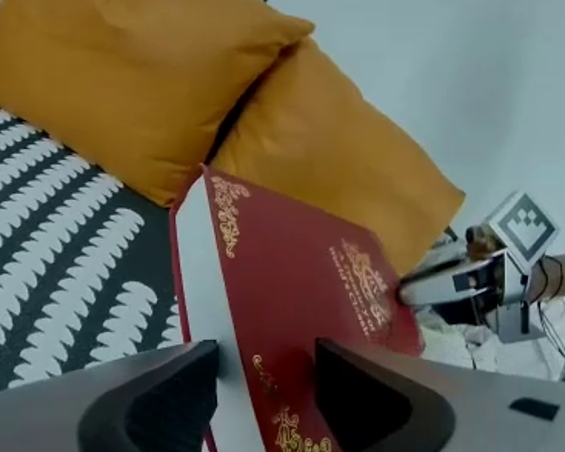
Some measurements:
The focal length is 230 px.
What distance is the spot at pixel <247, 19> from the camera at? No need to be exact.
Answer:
223 millimeters
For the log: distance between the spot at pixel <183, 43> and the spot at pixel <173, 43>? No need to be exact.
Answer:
12 millimeters
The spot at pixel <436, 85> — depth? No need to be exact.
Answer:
427 millimeters
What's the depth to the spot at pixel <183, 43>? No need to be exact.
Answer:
207 millimeters
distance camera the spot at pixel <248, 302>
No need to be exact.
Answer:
97 millimeters
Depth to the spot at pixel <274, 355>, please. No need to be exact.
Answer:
92 millimeters
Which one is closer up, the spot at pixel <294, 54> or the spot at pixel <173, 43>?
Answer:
The spot at pixel <173, 43>
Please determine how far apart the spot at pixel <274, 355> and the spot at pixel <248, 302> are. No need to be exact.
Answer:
26 millimeters
